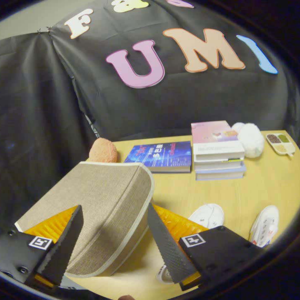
### What's the distance to the orange fuzzy ball at pixel (103, 151) from the camera position?
Roughly 56.3 centimeters from the viewpoint.

### How far from the camera would you say the flat blue book at pixel (162, 156) is?
I'd estimate 51.0 centimeters.

### For the log: distance between the flat blue book at pixel (162, 156) and the spot at pixel (106, 60)?
69.0 centimeters or so.

### How much farther from the camera is the spot at pixel (106, 60) than the spot at pixel (230, 178)?
My estimate is 23.8 centimeters.

### Is the spot at pixel (186, 204) farther from the camera than the spot at pixel (91, 113), or is it the other way around?
The spot at pixel (91, 113) lies farther out.

